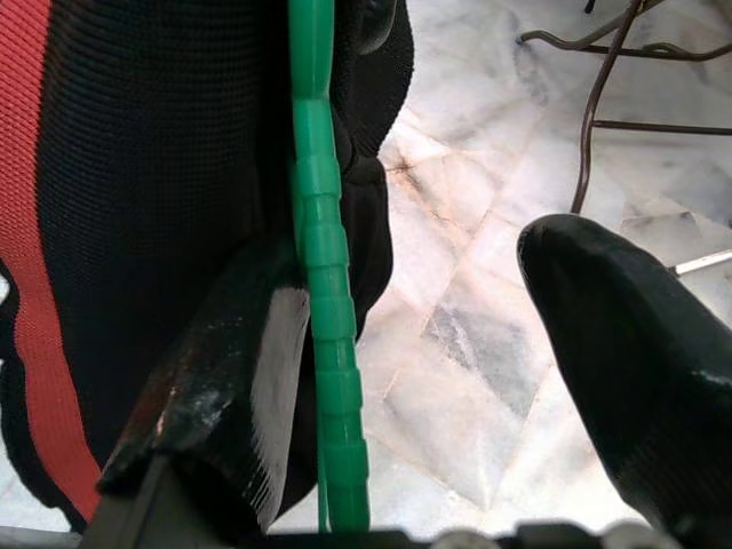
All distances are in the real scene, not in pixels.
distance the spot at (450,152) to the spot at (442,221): 19.1cm.
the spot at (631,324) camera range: 6.5cm.
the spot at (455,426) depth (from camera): 81.5cm.
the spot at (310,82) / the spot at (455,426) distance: 82.4cm.
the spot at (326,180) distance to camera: 7.4cm.
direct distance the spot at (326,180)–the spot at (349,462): 4.4cm.
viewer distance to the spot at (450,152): 107.4cm.
